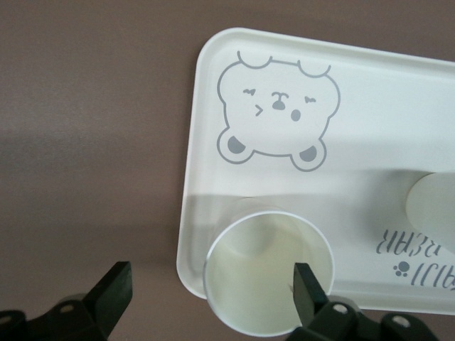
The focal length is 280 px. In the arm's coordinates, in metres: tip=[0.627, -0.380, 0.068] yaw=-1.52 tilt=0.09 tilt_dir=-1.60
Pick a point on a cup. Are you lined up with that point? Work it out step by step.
Cup: at (430, 202)
Where the gripper would land: (212, 277)
Error right in the picture: about 0.181 m
Error up in the picture: about 0.029 m
Picture right, in the arm's axes = (cos(yaw), sin(yaw)) = (cos(-1.52), sin(-1.52)) = (0.051, -0.999)
Picture up, in the arm's axes = (-sin(yaw), cos(yaw)) = (0.999, 0.051)
Move = error right * picture right + error up * picture up = 0.181 * (0.051, -0.999) + 0.029 * (0.999, 0.051) = (0.038, -0.179) m
Target = tip + move = (0.627, -0.380) + (0.038, -0.179) = (0.665, -0.559) m
Distance to move = sqrt(0.038^2 + (-0.179)^2) = 0.183 m
Lined up (within 0.02 m)? 0.183 >= 0.02, so no
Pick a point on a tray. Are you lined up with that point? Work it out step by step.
Tray: at (356, 123)
Where the gripper would land: (212, 277)
Error right in the picture: about 0.127 m
Error up in the picture: about 0.095 m
Picture right, in the arm's axes = (cos(yaw), sin(yaw)) = (cos(-1.52), sin(-1.52)) = (0.051, -0.999)
Picture up, in the arm's axes = (-sin(yaw), cos(yaw)) = (0.999, 0.051)
Move = error right * picture right + error up * picture up = 0.127 * (0.051, -0.999) + 0.095 * (0.999, 0.051) = (0.101, -0.122) m
Target = tip + move = (0.627, -0.380) + (0.101, -0.122) = (0.728, -0.502) m
Distance to move = sqrt(0.101^2 + (-0.122)^2) = 0.158 m
Lined up (within 0.02 m)? 0.158 >= 0.02, so no
